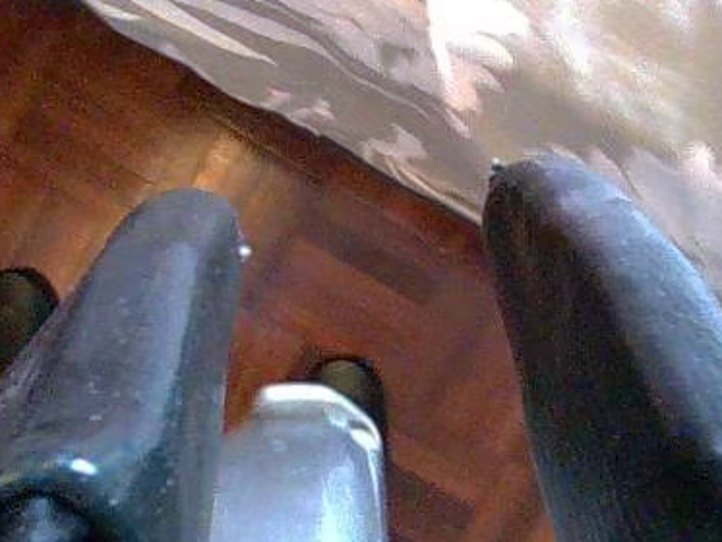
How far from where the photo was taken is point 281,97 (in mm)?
439

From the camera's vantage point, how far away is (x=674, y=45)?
0.887ft

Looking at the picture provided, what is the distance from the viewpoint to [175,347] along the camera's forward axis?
6.4 cm

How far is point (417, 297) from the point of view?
2.218 ft

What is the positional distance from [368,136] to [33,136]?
1.205 ft

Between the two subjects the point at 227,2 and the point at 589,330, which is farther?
the point at 227,2

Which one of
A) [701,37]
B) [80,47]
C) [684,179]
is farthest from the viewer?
[80,47]

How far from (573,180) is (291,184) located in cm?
59.5

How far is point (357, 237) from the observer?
672mm

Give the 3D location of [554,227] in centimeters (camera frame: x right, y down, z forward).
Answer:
(1.9, -0.4, 7.9)

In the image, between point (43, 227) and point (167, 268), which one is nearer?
point (167, 268)

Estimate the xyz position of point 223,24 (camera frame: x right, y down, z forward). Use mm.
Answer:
(-67, -118, 373)

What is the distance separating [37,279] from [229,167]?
7.16 inches

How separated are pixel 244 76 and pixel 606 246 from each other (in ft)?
1.256

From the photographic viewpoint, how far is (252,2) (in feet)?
1.111

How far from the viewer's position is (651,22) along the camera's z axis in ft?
0.877

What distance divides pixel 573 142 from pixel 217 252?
0.270m

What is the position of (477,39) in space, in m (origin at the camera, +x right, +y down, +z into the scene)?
(0.042, -0.084, 0.286)

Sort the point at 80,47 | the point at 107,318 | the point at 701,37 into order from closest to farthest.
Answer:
the point at 107,318 < the point at 701,37 < the point at 80,47

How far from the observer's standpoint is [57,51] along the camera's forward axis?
26.13 inches

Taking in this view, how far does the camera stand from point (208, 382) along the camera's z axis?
0.071m

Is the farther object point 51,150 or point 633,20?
point 51,150
